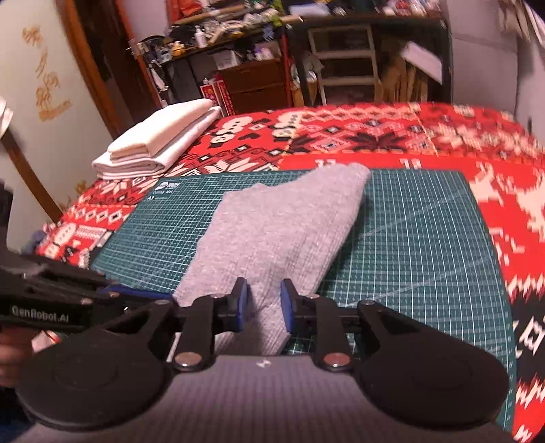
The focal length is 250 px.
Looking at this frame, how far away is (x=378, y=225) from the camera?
218 mm

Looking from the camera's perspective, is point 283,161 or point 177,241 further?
point 283,161

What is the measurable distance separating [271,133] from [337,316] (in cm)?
40.7

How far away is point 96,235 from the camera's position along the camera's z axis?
1.108ft

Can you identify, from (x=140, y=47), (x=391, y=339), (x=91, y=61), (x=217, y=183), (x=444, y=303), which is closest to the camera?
(x=391, y=339)

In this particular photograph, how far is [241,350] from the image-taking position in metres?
0.135

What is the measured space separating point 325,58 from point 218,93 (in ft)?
2.968

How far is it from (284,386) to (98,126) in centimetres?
196.9

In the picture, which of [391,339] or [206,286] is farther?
[206,286]

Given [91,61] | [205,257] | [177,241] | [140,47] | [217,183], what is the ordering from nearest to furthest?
[205,257], [177,241], [217,183], [91,61], [140,47]

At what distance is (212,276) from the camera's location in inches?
6.82

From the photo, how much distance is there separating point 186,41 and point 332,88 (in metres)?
1.235

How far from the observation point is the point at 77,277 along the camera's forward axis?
14.9 centimetres

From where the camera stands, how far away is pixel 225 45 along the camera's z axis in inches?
60.67

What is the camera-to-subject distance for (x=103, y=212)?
38.7 cm

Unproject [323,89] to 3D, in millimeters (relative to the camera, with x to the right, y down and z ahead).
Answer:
(453, -1020, 1682)

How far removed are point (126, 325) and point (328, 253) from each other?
0.136m

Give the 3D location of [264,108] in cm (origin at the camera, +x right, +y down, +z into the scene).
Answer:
(1.2, -86.0, 173.6)

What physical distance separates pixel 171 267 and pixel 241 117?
1.371ft

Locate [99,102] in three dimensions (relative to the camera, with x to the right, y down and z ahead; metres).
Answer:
(-1.162, -0.867, 1.360)

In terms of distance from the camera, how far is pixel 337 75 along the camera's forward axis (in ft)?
5.171

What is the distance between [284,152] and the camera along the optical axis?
369 mm

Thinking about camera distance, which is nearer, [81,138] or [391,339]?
[391,339]
